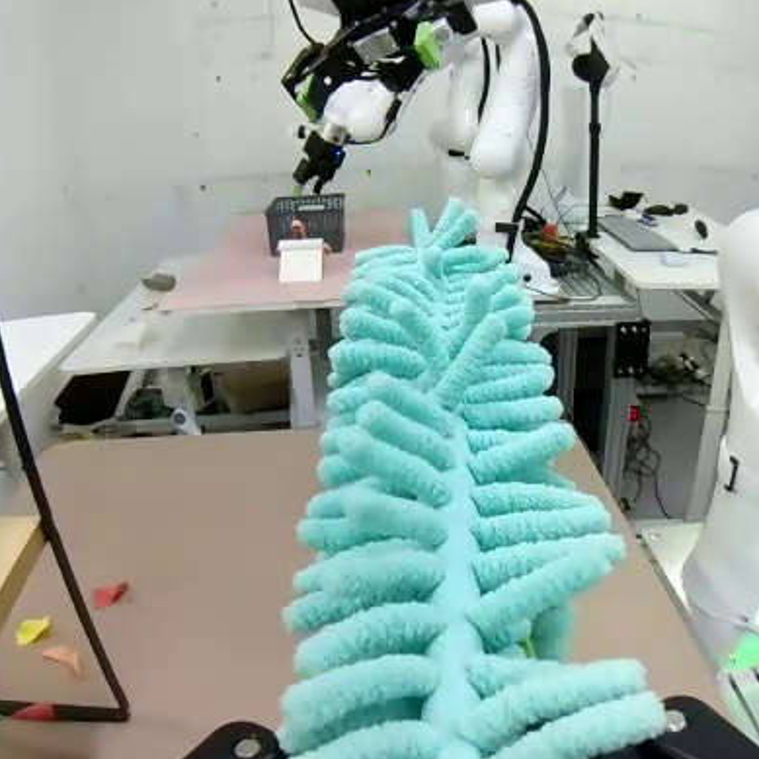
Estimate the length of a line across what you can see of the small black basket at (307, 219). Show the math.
Physical size ≈ 20.4 cm
Opposite edges: (266, 225), (344, 222)
Size in pixels = √((344 - 266)² + (225 - 222)²) = 78 px
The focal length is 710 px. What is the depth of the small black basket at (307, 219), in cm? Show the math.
Distance from the camera = focal length × physical size / size in pixels = 710 × 20.4 / 78 = 185.7 cm
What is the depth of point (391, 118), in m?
1.57
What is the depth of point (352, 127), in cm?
154.1
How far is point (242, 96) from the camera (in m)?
2.79
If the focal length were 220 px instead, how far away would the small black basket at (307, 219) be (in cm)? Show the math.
Distance from the camera = focal length × physical size / size in pixels = 220 × 20.4 / 78 = 57.5 cm
